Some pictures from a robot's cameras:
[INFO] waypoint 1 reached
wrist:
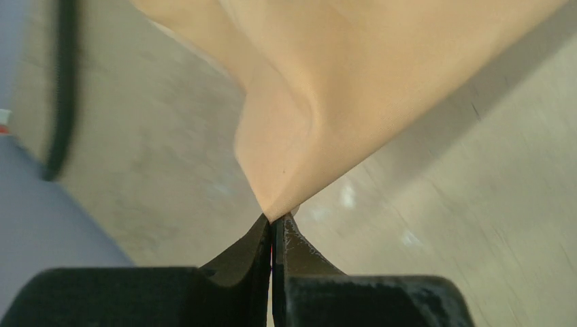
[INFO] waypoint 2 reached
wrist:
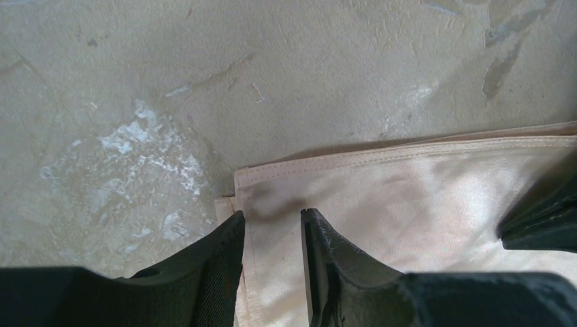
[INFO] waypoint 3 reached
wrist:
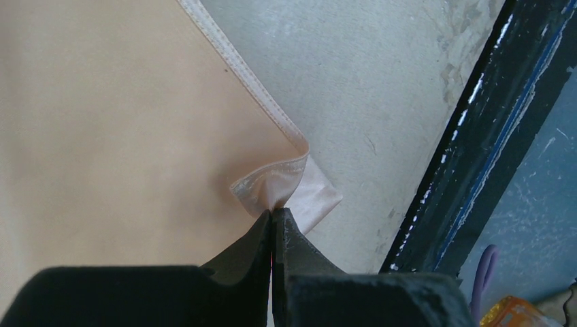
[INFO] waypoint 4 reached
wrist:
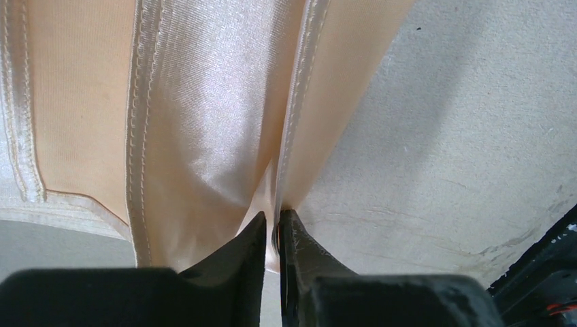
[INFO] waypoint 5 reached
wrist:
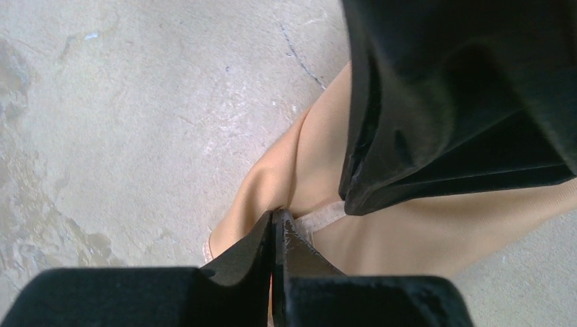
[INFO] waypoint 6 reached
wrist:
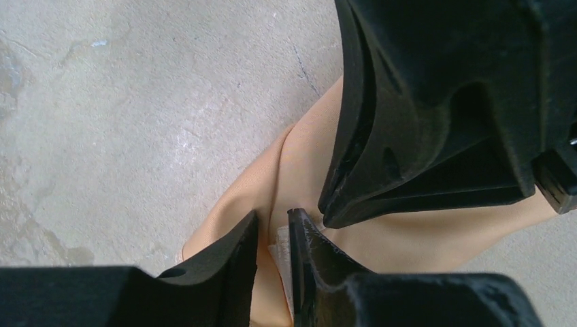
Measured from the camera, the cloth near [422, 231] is 0.145m away.
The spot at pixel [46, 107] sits 0.163m from the camera.
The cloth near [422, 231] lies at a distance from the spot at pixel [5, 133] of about 0.240m.
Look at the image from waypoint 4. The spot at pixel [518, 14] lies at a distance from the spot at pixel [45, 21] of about 0.170m.
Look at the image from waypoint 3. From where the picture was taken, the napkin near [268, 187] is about 0.148m away.
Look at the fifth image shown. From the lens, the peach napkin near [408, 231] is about 0.143m away.
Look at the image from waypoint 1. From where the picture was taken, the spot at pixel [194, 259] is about 0.388m away.
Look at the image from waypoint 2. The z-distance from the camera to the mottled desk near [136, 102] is 0.134m.
